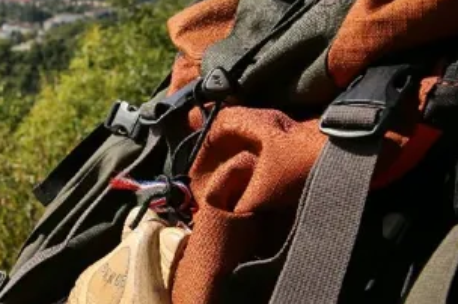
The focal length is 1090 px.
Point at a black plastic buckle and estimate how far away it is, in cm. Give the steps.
Pixel: (369, 103)
Endpoints: (327, 134), (416, 66)
Size in the image = √((416 − 327)² + (134 − 66)²) = 112 px
Physical size ≈ 5.7 cm
Depth = focal length × physical size ÷ size in the image = 1090 × 5.7 ÷ 112 = 55.5 cm
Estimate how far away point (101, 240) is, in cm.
73.2
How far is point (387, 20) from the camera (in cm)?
57.5
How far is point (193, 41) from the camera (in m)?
0.74
